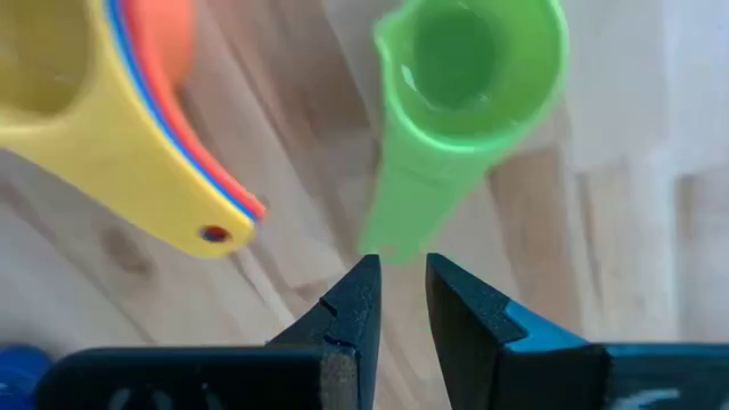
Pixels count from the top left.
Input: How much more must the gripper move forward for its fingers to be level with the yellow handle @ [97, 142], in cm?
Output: Around 1.5cm to go.
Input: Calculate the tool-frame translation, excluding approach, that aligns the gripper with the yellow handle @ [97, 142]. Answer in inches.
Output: It's 3.7in to the left and 1.4in up in the gripper's frame.
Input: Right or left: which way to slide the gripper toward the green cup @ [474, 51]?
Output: Hmm, right.
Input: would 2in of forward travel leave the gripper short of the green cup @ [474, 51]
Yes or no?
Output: yes
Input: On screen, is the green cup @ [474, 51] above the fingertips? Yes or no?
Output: Yes.
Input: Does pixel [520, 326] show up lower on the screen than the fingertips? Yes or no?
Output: Yes.
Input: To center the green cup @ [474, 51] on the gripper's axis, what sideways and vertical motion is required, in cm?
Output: The alignment correction needed for the green cup @ [474, 51] in the tool frame is 3.2cm to the right and 6.2cm up.
